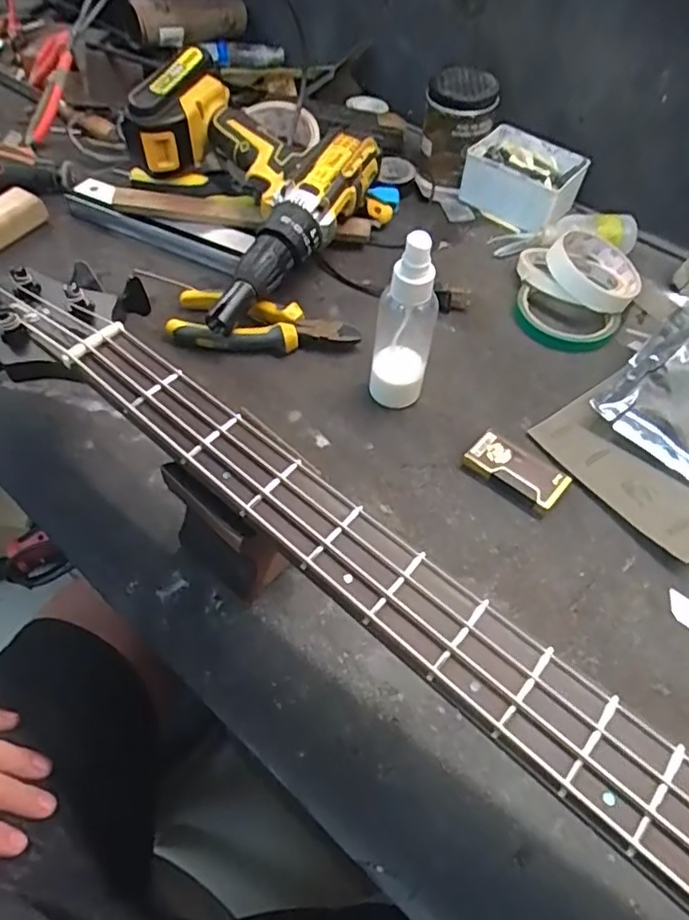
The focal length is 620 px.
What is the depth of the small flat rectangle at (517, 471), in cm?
44.5
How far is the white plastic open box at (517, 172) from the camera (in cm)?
63.0
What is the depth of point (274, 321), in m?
0.494
